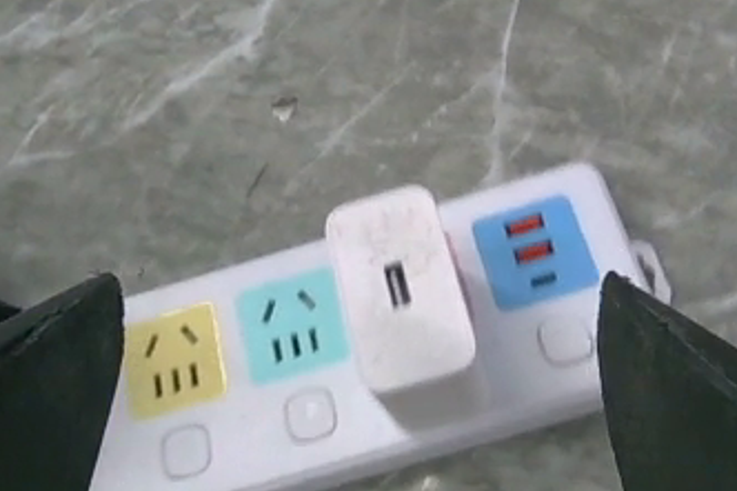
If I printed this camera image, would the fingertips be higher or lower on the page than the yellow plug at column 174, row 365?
higher
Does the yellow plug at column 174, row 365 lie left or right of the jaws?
left
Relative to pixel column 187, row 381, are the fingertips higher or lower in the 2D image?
higher
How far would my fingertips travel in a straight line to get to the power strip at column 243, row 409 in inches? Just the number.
5.8
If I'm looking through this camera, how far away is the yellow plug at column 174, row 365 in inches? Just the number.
11.5
